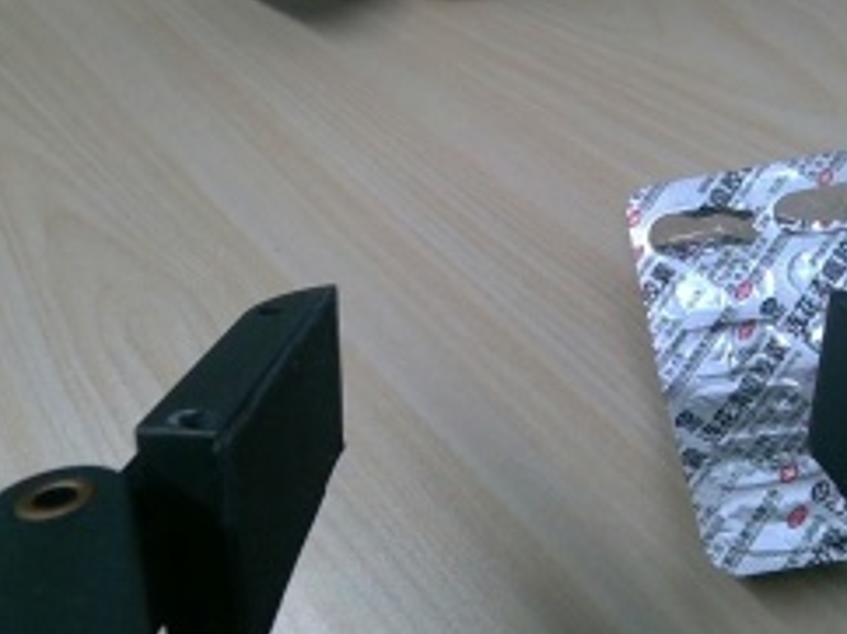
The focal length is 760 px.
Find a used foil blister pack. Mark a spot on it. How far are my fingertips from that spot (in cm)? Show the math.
Where the fingertips would meet: pixel (563, 324), depth ≈ 11.2 cm
Used foil blister pack: pixel (757, 236), depth ≈ 16.3 cm
Forward = object depth - fingertip depth = 16.3 - 11.2 = 5.1 cm
Right of the fingertips ≈ 4.6 cm
Down from the fingertips ≈ -1.6 cm
Distance = sqrt(forward^2 + right^2 + down^2) = sqrt(5.1^2 + 4.6^2 + (-1.6)^2) = 7.1 cm
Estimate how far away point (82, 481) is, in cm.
6.6
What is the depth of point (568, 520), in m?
0.152
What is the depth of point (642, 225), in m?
0.167
